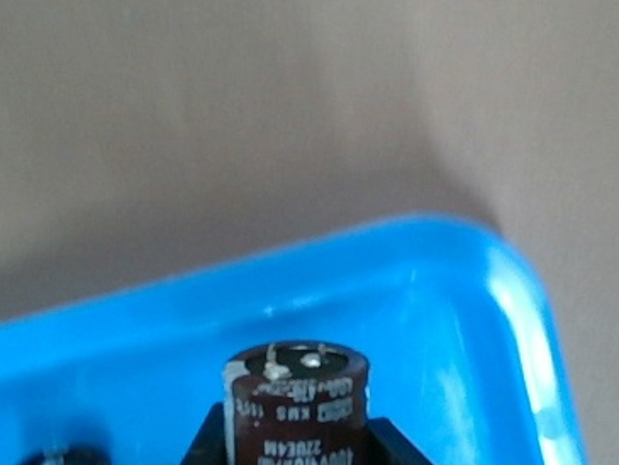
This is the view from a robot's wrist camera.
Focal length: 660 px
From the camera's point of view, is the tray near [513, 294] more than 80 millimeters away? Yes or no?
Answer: yes
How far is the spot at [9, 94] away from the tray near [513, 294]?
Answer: My estimate is 162 millimeters.
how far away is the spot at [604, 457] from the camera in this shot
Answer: About 215 millimeters.
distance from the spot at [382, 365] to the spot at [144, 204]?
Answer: About 91 millimeters apart.
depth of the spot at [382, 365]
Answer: Maybe 210 millimeters.
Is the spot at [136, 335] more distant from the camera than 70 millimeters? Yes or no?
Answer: yes
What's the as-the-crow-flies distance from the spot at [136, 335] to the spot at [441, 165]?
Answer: Close to 101 millimeters.
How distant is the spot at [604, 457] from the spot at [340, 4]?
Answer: Around 170 millimeters.
